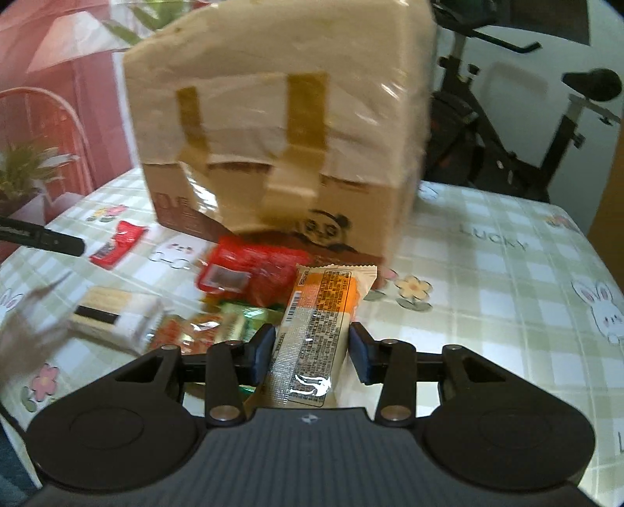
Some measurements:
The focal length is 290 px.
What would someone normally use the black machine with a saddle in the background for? It is normally used for pedalling in place to get exercise indoors.
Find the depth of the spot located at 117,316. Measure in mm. 190 millimetres
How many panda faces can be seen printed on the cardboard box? There is one panda face visible on the box.
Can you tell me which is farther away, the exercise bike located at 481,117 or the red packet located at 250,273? the exercise bike
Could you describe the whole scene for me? A black two-jawed gripper reaches over a table covered with a pale green and white checked cloth decorated with bunnies and flowers. Several small wrapped packets lie in front of a big cardboard box wrapped in plastic and tape. Behind the table there is a black exercise bike on the right and a pinkish backdrop with plants and a lamp on the left.
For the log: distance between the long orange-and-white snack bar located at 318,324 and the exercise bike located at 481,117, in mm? 1198 millimetres
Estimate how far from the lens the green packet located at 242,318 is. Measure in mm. 189 millimetres
